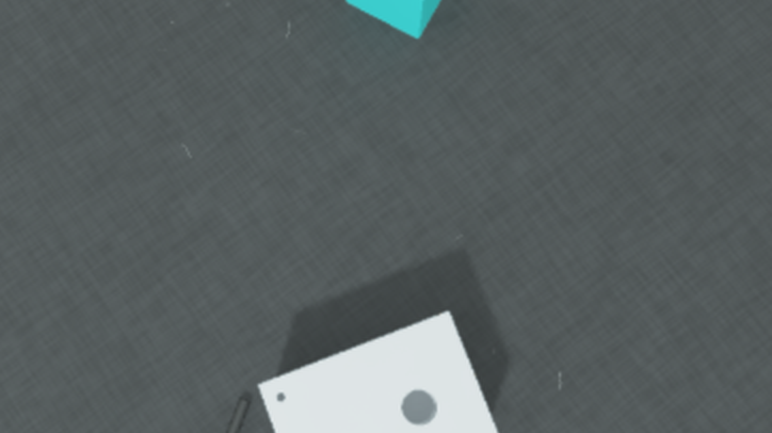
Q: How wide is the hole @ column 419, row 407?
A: 0.017 m.
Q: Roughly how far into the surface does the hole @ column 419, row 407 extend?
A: 0.024 m.
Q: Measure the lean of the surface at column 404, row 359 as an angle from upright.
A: 90 deg.
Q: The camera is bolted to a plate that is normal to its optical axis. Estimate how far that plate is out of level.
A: 12 deg.
